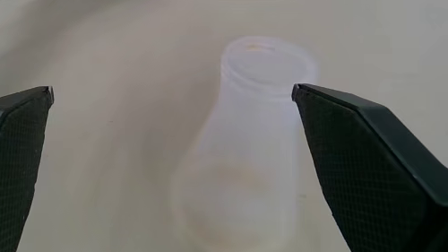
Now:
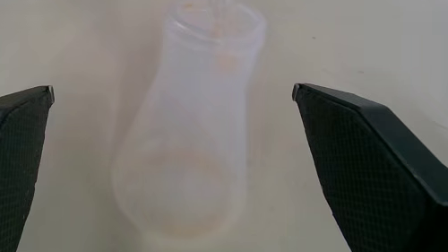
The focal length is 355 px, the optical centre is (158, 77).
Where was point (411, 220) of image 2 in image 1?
on the gripper
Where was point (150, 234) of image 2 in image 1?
[192, 244]
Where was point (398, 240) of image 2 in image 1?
on the gripper
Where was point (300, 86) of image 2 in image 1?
on the gripper
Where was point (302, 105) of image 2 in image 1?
on the gripper
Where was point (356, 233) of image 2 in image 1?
on the gripper
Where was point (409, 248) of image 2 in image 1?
on the gripper
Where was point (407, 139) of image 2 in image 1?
on the gripper
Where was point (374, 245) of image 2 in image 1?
on the gripper
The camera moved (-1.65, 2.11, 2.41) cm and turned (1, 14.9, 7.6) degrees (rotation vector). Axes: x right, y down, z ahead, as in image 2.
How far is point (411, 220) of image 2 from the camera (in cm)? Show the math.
Match in image 1: it moves with the camera, so can't triangulate
Depth ≈ 5.8 cm
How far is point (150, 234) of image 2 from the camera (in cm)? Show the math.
Match in image 1: (192, 244)
Lens distortion: small
Corrected for the turn = (192, 244) rotated by (-1, -14.9, -7.6) degrees = (122, 252)
Disparity in x = 122 - 150 = -28 px
Pixels from centre = 122 - 158 = -36 px
Depth = (focal length * move right - pixels from centre * move ahead) / disparity = (355 * (-1.65) - (-36) * 2.41) / (-28) = (-585.75 - (-86.76)) / (-28) = -498.99 / (-28) = 17.8 cm
